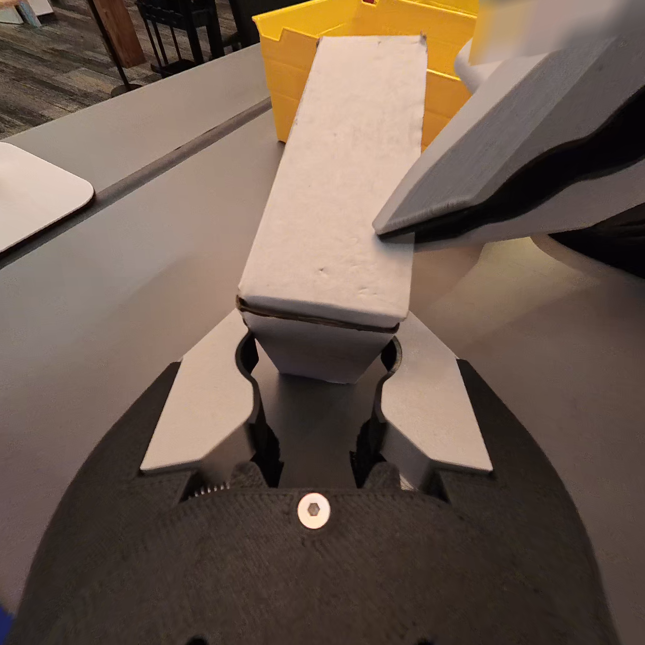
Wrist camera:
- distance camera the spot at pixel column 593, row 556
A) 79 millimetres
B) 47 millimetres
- B
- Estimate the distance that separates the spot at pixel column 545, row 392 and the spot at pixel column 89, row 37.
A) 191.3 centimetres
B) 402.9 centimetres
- B
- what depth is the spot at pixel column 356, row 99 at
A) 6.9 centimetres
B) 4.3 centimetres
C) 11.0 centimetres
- C
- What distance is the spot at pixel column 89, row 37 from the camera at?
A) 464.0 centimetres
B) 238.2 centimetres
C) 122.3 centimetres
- B
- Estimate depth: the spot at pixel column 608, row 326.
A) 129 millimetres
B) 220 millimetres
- B
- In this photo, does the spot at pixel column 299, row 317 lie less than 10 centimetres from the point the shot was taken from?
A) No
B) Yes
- B
